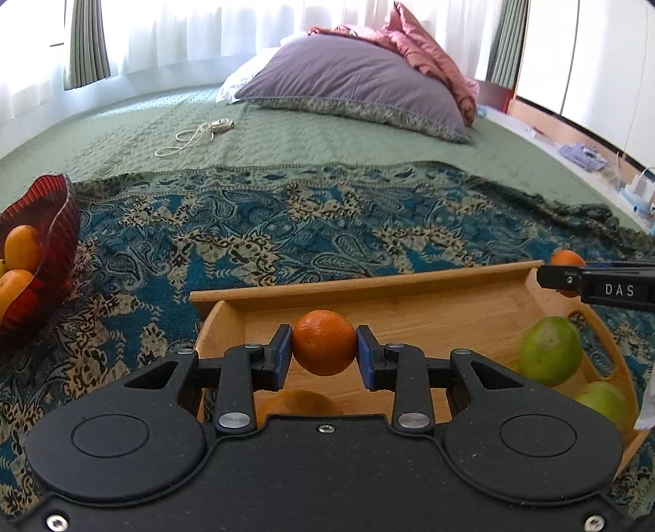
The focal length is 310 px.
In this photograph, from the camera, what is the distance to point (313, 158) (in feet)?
1.69

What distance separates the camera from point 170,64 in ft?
3.65

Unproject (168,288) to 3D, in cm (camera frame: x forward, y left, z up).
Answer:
(25.1, 14.4, -2.7)

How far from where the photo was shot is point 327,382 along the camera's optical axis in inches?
7.74

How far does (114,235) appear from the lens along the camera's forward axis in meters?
0.31

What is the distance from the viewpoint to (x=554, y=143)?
1.00m

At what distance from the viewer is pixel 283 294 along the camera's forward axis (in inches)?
9.26

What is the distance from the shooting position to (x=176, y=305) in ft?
0.78

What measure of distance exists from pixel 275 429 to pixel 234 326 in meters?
0.17

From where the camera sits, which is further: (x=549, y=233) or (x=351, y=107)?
(x=351, y=107)

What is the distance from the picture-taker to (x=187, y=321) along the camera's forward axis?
0.751 feet

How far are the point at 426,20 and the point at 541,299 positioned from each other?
157.9cm

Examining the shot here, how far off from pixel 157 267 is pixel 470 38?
70.38 inches

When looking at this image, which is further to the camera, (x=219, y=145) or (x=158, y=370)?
(x=219, y=145)

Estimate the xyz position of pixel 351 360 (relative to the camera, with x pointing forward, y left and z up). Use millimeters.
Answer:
(136, -12, -47)

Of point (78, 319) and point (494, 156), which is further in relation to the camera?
point (494, 156)

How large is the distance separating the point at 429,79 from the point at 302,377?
0.89 metres

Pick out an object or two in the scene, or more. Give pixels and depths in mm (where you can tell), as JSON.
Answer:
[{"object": "blue paisley blanket", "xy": [286, 229], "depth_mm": 340}, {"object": "red bowl", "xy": [44, 221]}, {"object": "wooden tray", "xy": [368, 284], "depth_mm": 252}, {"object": "grey pillow", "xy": [352, 81], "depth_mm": 729}, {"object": "white cord", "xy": [197, 137]}, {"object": "green bedspread", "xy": [286, 130], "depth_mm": 641}]
